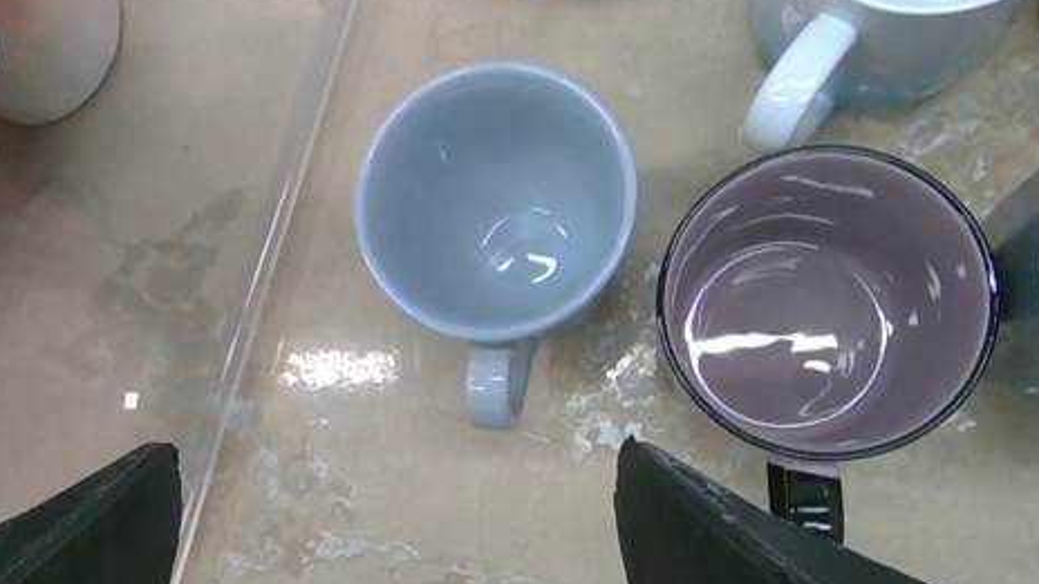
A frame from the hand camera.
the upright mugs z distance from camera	13.0 inches
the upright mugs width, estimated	3.4 inches
